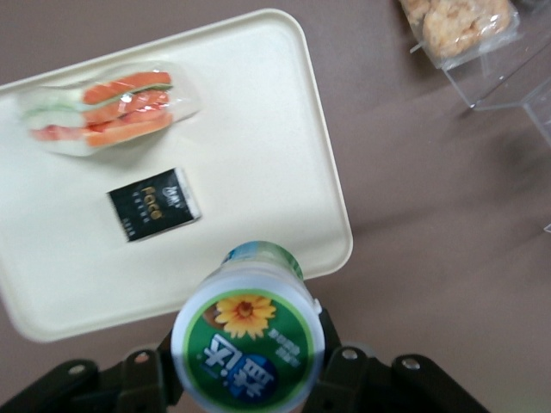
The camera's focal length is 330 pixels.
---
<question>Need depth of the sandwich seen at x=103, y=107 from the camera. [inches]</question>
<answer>About 9.8 inches.</answer>
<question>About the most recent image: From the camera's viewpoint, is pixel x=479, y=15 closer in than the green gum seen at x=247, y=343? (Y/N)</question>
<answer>N.</answer>
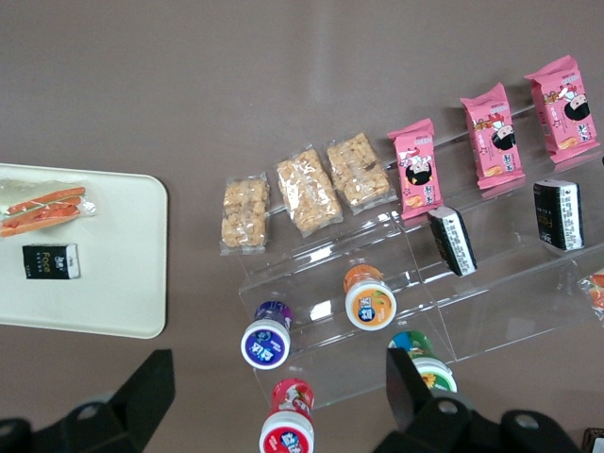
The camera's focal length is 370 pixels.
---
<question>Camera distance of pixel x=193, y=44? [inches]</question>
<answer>About 20.6 inches.</answer>
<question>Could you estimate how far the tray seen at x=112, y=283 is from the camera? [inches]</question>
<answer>About 23.1 inches.</answer>
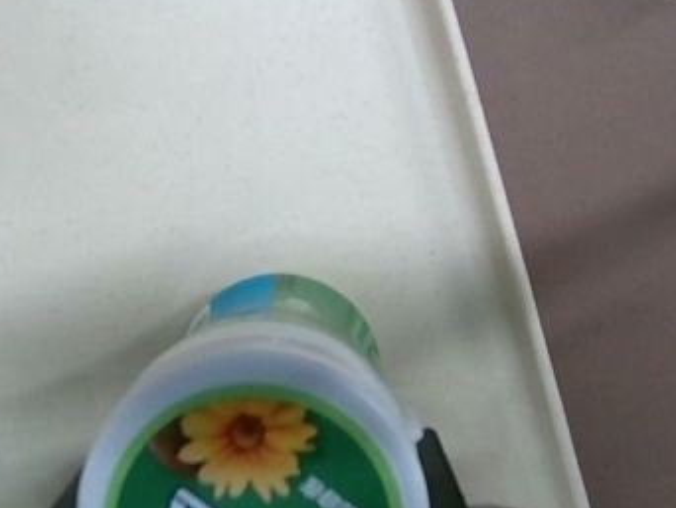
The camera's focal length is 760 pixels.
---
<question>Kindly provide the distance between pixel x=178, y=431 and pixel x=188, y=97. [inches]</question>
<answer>About 4.0 inches.</answer>
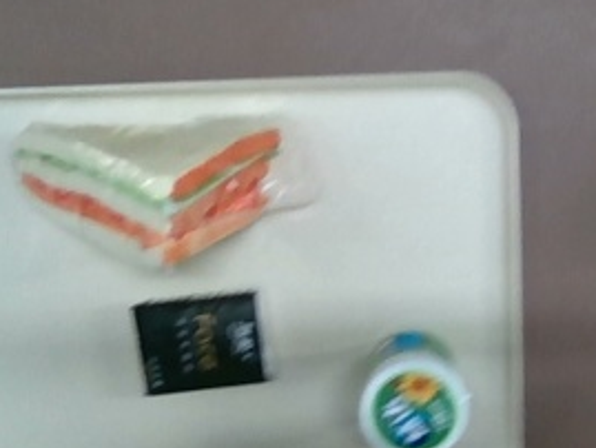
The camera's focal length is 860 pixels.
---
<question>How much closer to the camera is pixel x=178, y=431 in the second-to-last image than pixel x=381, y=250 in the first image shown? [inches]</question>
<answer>9.3 inches.</answer>
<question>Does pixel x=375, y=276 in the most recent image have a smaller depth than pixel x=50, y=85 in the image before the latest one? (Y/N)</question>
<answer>N.</answer>
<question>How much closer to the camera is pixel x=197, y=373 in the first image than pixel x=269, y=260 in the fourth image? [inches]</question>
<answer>15.6 inches.</answer>
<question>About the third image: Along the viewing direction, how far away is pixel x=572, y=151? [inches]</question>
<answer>About 8.0 inches.</answer>
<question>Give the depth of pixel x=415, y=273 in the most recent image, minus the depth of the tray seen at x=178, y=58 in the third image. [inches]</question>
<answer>12.3 inches.</answer>
